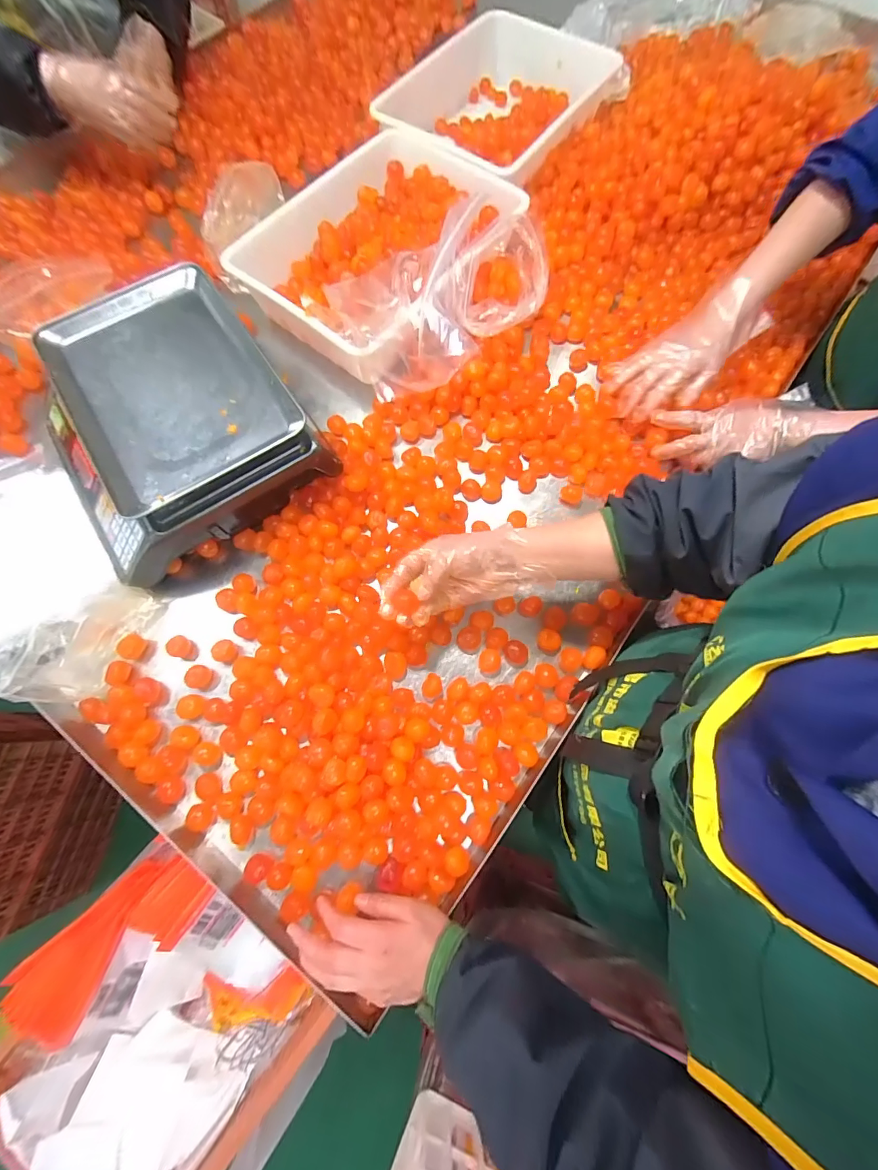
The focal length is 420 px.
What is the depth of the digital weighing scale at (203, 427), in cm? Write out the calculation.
Endpoints: (93, 303), (236, 533)
True size ≈ 36.7 cm
Apparent size = √((236 - 93)² + (533 - 303)²) = 271 px
Distance = focal length × true size / apparent size = 420 × 36.7 / 271 = 56.9 cm
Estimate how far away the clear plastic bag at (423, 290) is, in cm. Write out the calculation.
Endpoints: (351, 354), (538, 232)
True size ≈ 34.0 cm
Apparent size = √((538 - 351)² + (354 - 232)²) = 223 px
Distance = focal length × true size / apparent size = 420 × 34.0 / 223 = 64.0 cm
